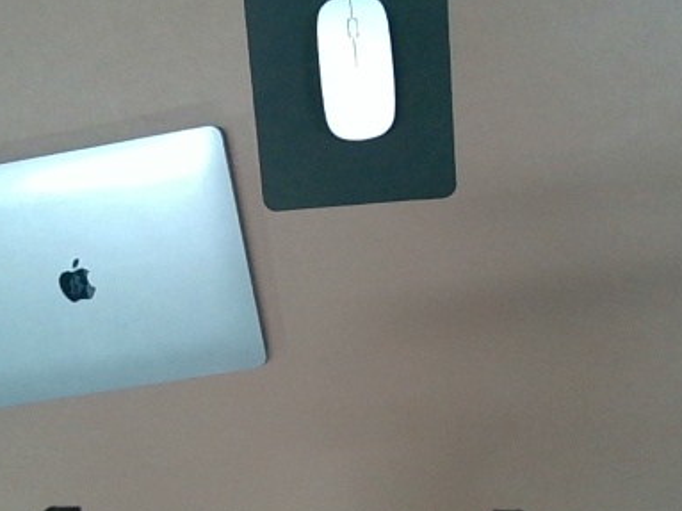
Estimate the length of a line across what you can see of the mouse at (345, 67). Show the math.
Real size ≈ 5.8 cm
Edge pixels: (319, 70), (392, 64)
Apparent size = sqrt((392 - 319)^2 + (70 - 64)^2) = 73 px
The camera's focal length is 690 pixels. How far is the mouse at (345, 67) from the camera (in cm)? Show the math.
Depth = focal length * real size / apparent size = 690 * 5.8 / 73 = 54.8 cm
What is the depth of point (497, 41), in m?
0.563
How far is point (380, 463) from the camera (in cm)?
64.3
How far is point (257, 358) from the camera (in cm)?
61.6
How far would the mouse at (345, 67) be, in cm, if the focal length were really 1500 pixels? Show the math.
Depth = focal length * real size / apparent size = 1500 * 5.8 / 73 = 119.2 cm
